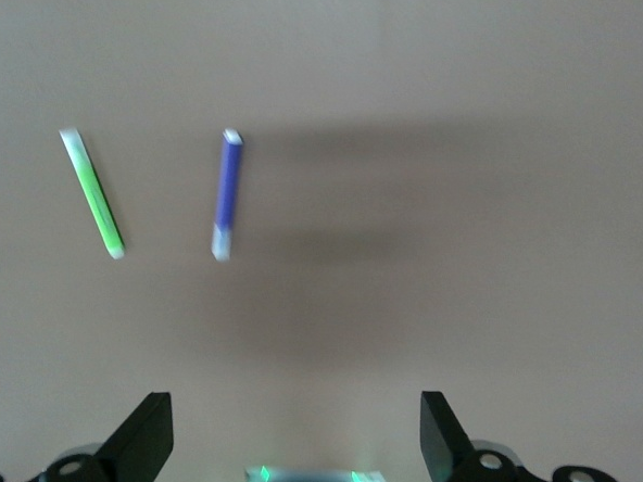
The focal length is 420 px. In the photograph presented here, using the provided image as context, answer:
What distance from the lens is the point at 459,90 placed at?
0.363m

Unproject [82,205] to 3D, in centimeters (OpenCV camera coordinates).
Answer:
(-25.1, -3.7, 44.0)

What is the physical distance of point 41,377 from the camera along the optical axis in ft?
1.825

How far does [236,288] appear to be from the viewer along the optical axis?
0.471 metres

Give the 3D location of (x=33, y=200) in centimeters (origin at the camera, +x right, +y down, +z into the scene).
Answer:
(-30.4, -4.3, 44.2)

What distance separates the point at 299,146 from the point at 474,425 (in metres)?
0.415

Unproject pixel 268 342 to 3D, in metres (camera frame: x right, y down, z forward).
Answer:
(-0.063, 0.121, 0.501)

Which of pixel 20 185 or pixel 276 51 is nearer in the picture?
pixel 276 51

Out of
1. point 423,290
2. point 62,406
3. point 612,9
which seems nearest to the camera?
point 612,9

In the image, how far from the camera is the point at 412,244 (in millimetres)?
431

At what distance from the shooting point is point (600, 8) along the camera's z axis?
32.8 centimetres

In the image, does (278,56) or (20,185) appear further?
(20,185)

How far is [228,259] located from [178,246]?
0.182 feet

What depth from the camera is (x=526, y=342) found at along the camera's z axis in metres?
0.473

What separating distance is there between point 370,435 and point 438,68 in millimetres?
455

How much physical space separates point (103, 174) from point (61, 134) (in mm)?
52

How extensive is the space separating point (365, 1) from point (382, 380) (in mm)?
407

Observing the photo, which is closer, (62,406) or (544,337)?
(544,337)

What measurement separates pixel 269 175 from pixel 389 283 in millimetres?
171

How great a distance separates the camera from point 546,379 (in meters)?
0.494

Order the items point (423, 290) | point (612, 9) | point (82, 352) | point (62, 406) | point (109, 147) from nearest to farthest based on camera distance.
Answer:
1. point (612, 9)
2. point (109, 147)
3. point (423, 290)
4. point (82, 352)
5. point (62, 406)

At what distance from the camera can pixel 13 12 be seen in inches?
14.31

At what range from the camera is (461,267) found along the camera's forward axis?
437 mm
